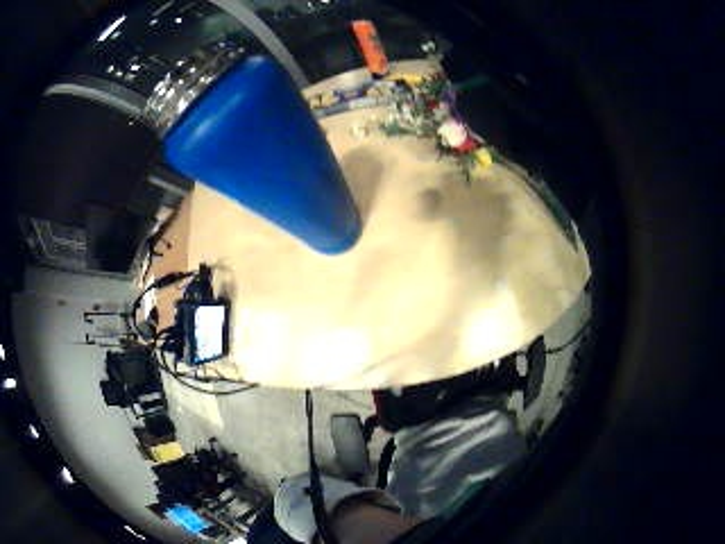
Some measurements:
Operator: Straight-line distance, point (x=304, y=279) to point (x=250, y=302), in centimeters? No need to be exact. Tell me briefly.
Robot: Around 16 cm, point to point.
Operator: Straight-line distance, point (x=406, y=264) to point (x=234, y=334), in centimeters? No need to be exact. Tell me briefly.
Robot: Around 44 cm, point to point.
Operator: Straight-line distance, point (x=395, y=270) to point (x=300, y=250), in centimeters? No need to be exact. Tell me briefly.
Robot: Around 18 cm, point to point.
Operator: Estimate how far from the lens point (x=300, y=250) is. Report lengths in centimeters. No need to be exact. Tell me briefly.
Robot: About 35 cm from the camera.
